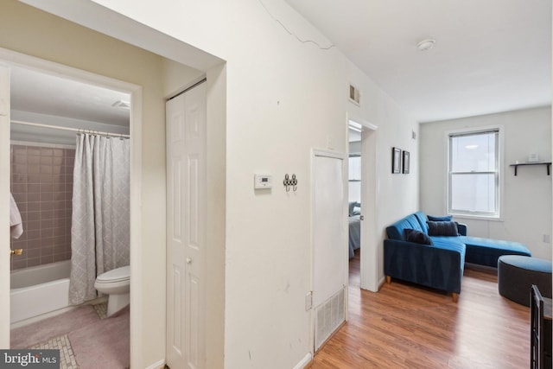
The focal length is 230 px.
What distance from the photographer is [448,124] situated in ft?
15.2

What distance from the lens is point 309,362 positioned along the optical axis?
180 cm

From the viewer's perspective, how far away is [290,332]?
163 cm

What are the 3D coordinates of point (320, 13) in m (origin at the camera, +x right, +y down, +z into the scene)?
(0.32, -1.22, 1.68)

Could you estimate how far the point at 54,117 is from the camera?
3.22 metres

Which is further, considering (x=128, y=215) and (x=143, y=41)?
(x=128, y=215)

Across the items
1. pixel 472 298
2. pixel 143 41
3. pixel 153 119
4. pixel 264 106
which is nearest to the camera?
pixel 143 41

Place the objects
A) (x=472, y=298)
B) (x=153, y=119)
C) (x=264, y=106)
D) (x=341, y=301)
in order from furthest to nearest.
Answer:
1. (x=472, y=298)
2. (x=341, y=301)
3. (x=153, y=119)
4. (x=264, y=106)

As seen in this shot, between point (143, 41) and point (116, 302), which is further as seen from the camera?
point (116, 302)

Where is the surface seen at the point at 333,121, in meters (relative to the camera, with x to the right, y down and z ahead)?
(0.51, -0.56, 2.09)

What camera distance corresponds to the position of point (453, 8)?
5.29 feet

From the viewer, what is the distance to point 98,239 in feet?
9.65

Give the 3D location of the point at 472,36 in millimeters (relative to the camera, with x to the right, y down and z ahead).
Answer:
(1609, -1215, 1926)

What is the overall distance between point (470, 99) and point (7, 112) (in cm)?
488

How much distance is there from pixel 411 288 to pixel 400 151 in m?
2.00

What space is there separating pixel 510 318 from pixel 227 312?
2.96 metres

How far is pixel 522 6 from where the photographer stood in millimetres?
1580

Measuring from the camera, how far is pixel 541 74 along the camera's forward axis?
260 cm

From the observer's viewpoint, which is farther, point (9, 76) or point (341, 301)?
point (341, 301)

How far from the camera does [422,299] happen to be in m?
2.79

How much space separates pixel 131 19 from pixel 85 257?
3.04 metres

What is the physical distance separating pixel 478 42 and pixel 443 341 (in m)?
2.60

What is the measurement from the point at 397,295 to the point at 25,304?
4.07m
